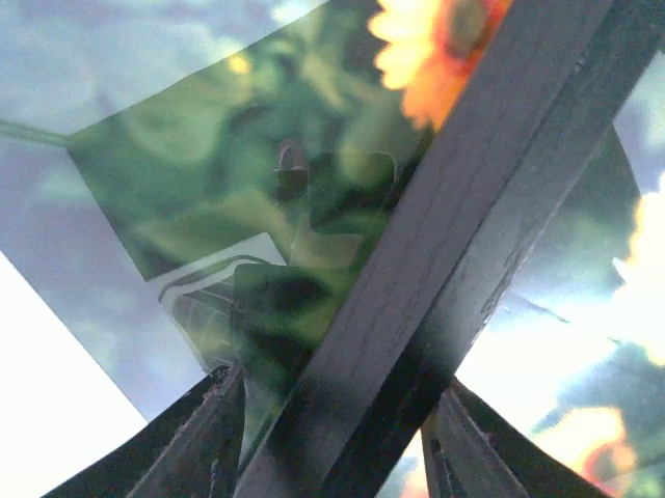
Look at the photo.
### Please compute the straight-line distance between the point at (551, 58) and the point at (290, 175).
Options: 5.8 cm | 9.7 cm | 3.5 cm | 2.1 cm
5.8 cm

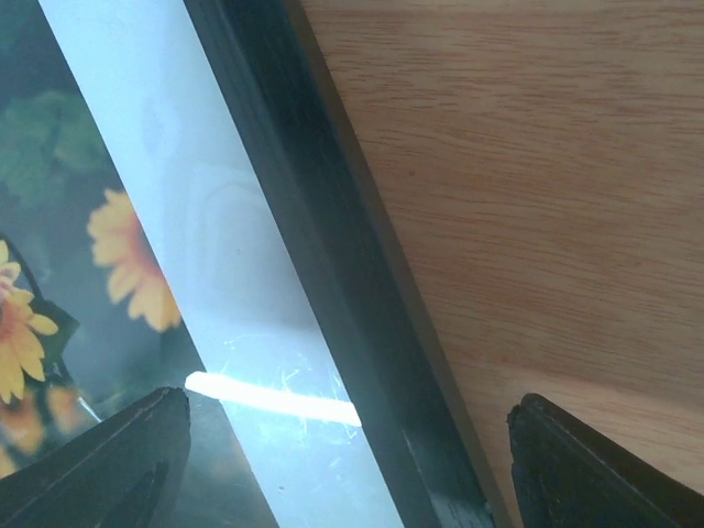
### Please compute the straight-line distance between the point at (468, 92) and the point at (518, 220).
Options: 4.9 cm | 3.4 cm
3.4 cm

